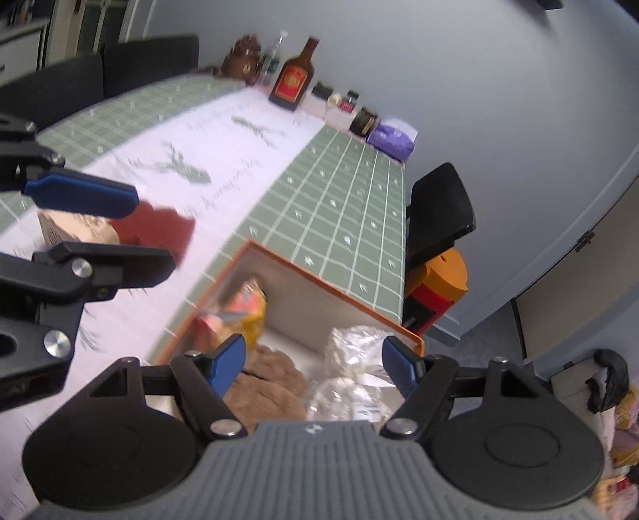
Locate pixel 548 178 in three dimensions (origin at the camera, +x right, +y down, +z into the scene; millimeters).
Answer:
(930, -362, 879)

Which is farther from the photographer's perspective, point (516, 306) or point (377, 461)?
point (516, 306)

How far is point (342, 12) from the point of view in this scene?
2.340 feet

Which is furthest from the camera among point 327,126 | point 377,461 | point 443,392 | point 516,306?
point 516,306

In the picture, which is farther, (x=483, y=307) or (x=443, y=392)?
(x=483, y=307)

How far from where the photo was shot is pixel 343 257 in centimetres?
50.8

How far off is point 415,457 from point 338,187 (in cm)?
64.6

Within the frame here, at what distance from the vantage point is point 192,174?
0.476 meters

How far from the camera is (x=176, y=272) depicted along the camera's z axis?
35.2cm

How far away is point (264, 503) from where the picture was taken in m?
0.035

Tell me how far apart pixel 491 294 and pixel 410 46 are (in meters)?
1.186

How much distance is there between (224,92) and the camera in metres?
0.757

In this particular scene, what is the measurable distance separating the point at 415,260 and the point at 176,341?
1.882ft

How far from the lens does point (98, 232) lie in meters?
0.250

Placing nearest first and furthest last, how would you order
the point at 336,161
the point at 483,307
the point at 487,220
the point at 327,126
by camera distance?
the point at 336,161 → the point at 327,126 → the point at 487,220 → the point at 483,307

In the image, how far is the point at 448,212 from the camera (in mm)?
649

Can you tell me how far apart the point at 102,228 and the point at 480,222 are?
125.8 cm

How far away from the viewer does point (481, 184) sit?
1000 millimetres

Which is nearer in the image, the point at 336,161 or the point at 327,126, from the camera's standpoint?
the point at 336,161

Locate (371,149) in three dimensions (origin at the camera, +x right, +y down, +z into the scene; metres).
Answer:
(0.184, -0.393, 0.917)

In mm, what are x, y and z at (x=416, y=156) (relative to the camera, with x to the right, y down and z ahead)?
(374, -415, 1007)

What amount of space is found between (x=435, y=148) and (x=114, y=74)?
41.18 inches

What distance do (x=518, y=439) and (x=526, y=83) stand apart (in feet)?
3.825
